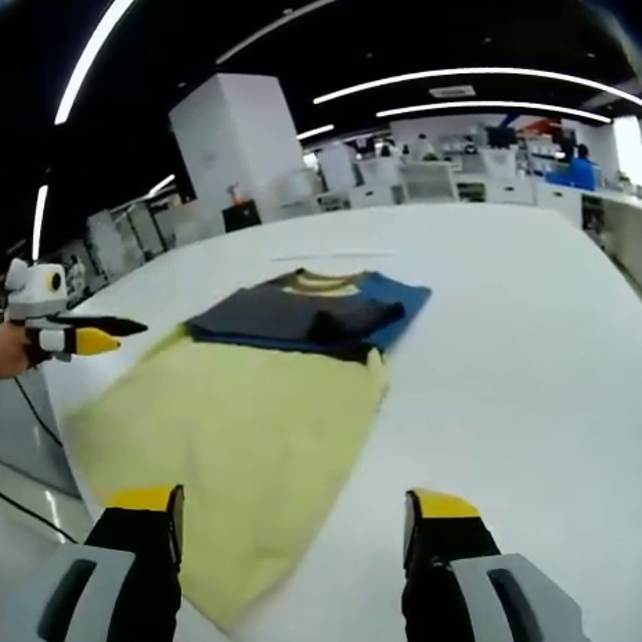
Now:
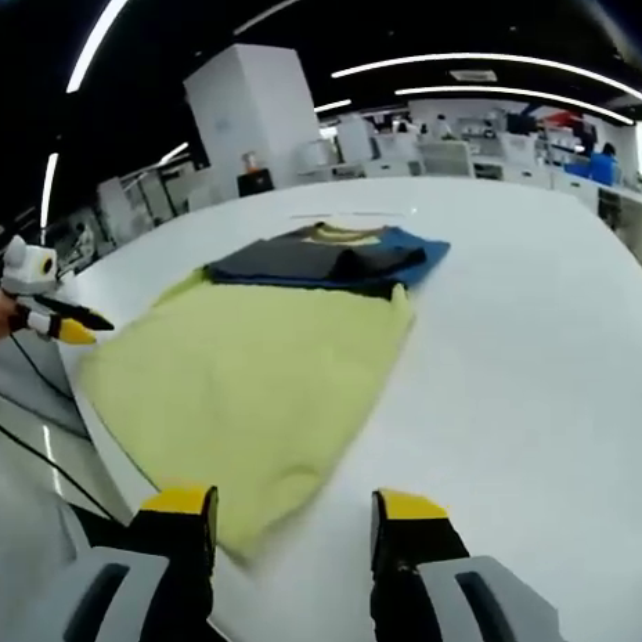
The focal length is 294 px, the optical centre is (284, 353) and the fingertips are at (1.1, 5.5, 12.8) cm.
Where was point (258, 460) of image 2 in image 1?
[236, 538]
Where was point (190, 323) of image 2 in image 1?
[172, 387]
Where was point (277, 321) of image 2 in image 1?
[254, 391]
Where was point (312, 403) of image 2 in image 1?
[286, 483]
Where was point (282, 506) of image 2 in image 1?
[259, 584]
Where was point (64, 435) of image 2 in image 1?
[58, 496]
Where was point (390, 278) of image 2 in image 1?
[366, 342]
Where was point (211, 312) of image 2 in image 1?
[192, 375]
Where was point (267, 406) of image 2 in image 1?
[244, 484]
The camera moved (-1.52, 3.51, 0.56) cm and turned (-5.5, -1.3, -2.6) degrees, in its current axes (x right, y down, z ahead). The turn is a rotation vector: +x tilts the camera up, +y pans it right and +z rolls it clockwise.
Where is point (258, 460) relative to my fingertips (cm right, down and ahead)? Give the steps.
Same point in image 1: (236, 538)
Lens distortion: too large to triangulate
Estimated depth ≈ 14.9 cm
Right of the camera ≈ -1.4 cm
Down from the camera ≈ 5.7 cm
Offset = (right, down, depth) - fingertips = (-1.4, 5.7, 14.9) - (1.1, 5.5, 12.8) = (-2.5, 0.2, 2.1) cm
Is that point where the fingertips would close? no
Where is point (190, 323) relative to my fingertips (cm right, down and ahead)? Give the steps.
Same point in image 1: (172, 387)
Lens distortion: too large to triangulate
Estimated depth ≈ 31.2 cm
Right of the camera ≈ -10.5 cm
Down from the camera ≈ -3.4 cm
Offset = (right, down, depth) - fingertips = (-10.5, -3.4, 31.2) - (1.1, 5.5, 12.8) = (-11.6, -8.9, 18.4) cm
Is that point where the fingertips would close? no
